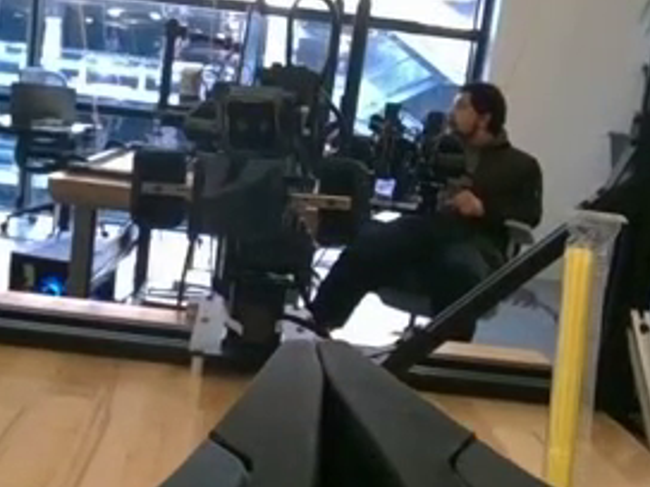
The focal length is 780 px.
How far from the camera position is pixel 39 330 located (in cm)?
75.0

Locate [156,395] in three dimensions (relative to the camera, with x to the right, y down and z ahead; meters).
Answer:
(-0.151, 0.135, 0.677)

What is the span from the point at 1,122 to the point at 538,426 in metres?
4.087

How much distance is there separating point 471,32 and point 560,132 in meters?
0.747

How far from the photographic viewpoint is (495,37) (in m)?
4.258

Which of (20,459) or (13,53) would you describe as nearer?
(20,459)

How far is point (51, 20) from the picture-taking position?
14.252 feet

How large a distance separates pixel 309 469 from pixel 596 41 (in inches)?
179.06

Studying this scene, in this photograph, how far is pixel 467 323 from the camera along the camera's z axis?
78.3 cm

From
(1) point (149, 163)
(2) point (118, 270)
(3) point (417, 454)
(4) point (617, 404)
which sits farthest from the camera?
(2) point (118, 270)

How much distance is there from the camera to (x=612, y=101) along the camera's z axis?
4290 millimetres

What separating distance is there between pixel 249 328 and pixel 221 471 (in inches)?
27.44

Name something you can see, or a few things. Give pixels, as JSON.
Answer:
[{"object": "person", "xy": [438, 227]}]

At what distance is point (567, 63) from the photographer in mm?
4262

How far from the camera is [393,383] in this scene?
92 millimetres

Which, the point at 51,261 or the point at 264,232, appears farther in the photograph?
the point at 51,261

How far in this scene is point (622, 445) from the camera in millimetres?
727

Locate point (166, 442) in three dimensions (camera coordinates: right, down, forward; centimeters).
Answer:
(-12.4, 15.5, 59.0)
